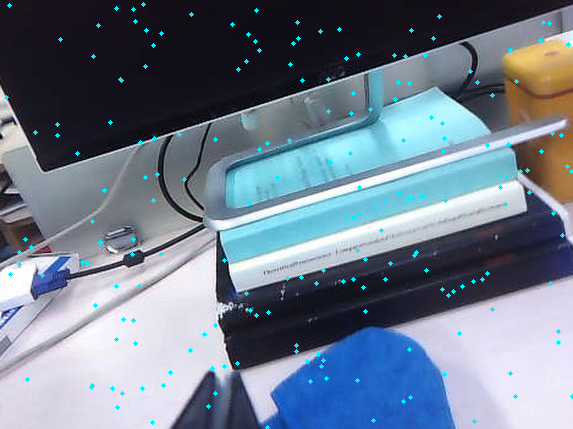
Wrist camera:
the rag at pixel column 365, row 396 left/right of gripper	Right.
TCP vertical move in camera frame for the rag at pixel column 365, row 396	Down.
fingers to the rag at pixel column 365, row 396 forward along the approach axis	17.2cm.
